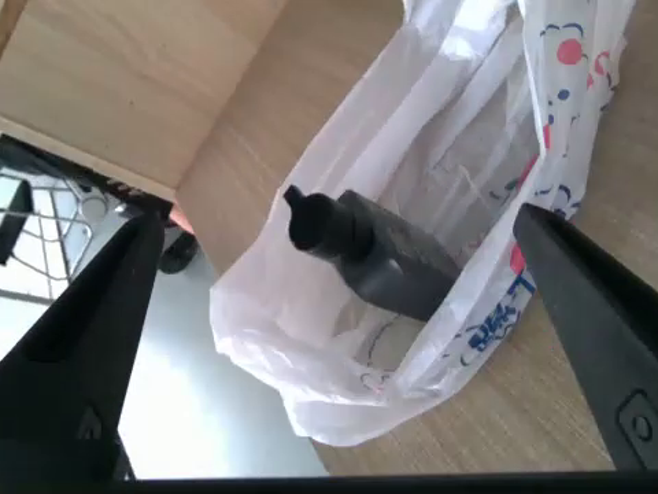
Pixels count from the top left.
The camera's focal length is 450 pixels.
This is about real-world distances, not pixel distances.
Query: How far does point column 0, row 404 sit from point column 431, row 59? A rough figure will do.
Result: 14in.
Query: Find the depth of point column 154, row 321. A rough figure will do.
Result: 77in.
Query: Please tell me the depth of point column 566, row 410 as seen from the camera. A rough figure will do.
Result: 10in.
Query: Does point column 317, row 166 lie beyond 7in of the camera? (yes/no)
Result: Yes.
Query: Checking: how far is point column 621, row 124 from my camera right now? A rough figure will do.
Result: 11in.
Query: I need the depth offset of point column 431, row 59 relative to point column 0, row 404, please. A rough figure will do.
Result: 11in.
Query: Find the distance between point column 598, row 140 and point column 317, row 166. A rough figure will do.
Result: 8in.
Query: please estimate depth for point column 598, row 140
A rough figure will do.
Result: 11in.
